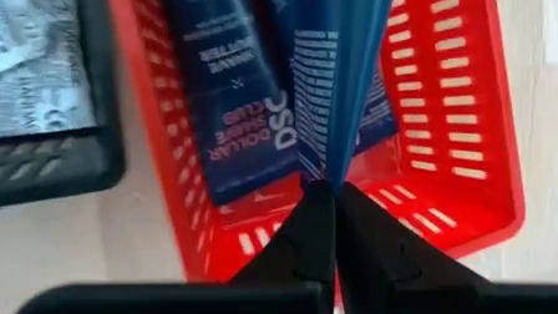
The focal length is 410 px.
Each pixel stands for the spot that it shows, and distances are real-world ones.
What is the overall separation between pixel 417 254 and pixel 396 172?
119 mm

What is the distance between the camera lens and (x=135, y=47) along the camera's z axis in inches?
3.91

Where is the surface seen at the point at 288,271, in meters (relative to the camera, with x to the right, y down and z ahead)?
(0.001, 0.017, 0.063)

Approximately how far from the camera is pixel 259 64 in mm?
143

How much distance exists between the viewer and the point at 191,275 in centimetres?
11.3

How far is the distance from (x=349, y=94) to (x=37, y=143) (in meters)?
0.108

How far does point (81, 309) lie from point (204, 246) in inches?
3.58

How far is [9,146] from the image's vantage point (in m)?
0.138

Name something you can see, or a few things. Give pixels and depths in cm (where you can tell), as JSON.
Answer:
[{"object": "red basket", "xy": [467, 178], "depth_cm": 15.3}, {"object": "dark navy tube", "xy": [339, 46]}]

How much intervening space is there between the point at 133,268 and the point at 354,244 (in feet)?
0.368

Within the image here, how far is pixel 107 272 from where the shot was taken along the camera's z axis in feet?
0.527

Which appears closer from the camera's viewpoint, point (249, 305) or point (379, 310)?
point (249, 305)

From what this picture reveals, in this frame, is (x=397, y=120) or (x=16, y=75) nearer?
(x=16, y=75)

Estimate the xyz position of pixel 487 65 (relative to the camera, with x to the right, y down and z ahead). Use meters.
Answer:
(0.070, -0.031, 0.131)

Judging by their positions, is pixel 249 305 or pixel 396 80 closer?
pixel 249 305

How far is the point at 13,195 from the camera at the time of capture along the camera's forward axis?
0.102 m

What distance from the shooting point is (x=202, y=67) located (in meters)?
0.137

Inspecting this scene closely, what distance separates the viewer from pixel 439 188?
16.6cm
